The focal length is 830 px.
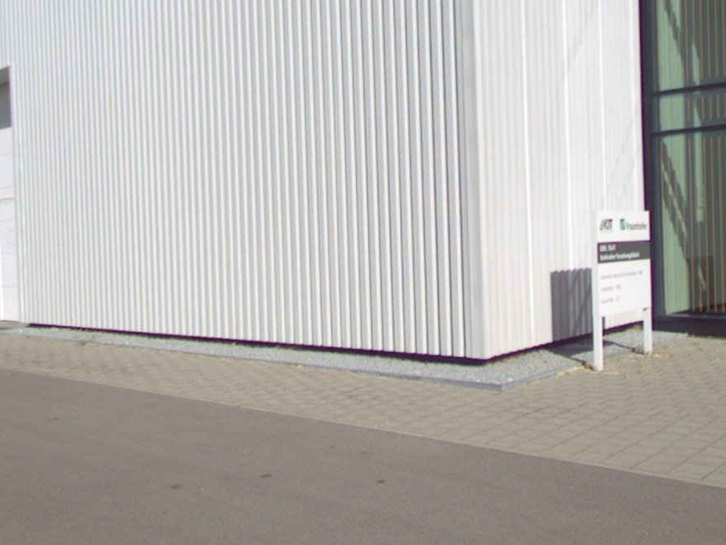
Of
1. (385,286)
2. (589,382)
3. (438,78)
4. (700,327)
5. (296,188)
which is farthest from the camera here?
(700,327)

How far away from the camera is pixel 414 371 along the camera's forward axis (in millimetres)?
7988

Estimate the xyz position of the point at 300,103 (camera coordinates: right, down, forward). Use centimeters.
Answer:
(-70, -185, 924)

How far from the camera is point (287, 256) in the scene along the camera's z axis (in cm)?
951

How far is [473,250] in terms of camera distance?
7.82 m

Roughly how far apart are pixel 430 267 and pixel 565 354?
1806 millimetres

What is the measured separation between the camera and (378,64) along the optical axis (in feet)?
27.9

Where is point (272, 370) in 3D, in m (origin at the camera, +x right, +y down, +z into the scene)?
(-0.94, 0.99, 8.70)

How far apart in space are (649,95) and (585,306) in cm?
314

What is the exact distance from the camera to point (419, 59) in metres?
8.15

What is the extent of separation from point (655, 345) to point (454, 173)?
289 cm

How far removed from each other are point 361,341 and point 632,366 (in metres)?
2.75

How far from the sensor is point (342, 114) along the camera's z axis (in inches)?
349

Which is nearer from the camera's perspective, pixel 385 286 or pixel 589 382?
pixel 589 382

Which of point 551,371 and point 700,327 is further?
point 700,327

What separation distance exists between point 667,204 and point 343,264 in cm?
447

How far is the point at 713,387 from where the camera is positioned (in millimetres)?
6935

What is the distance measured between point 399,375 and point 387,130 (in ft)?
8.01

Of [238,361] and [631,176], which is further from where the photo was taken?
[631,176]

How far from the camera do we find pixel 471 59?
7724 millimetres

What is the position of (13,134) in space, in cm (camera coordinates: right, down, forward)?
(-583, -224, 1377)

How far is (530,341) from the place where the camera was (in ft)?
27.3

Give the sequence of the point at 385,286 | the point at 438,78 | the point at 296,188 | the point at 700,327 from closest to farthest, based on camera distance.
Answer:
the point at 438,78 < the point at 385,286 < the point at 296,188 < the point at 700,327
